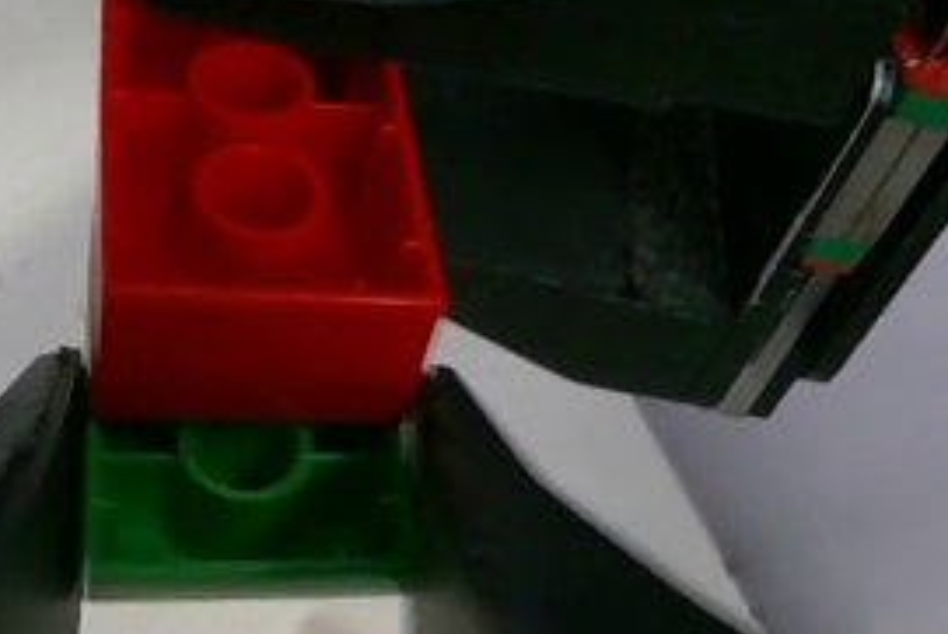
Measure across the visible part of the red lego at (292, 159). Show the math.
Physical span ≈ 3.0 cm
Edges: (103, 155), (417, 163)
Span in pixels = sqrt((417 - 103)^2 + (163 - 155)^2) = 314 px
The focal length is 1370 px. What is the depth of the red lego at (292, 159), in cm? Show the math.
Depth = focal length * physical span / span in pixels = 1370 * 3.0 / 314 = 13.1 cm
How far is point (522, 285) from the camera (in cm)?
16.6
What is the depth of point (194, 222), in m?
0.123
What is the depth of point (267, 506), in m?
0.127
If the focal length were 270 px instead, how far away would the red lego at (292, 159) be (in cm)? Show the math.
Depth = focal length * physical span / span in pixels = 270 * 3.0 / 314 = 2.6 cm
